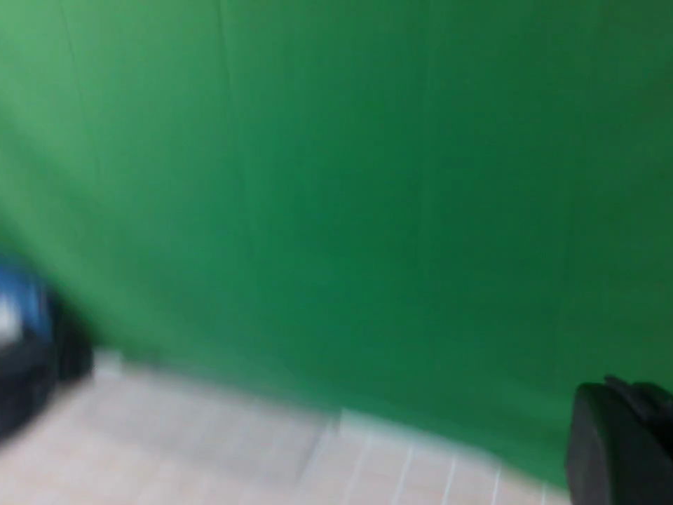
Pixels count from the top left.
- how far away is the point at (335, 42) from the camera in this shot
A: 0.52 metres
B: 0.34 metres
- A
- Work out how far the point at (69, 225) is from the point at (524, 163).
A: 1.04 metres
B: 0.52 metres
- B
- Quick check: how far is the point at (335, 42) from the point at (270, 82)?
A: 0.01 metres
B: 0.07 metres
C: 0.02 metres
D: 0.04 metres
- B
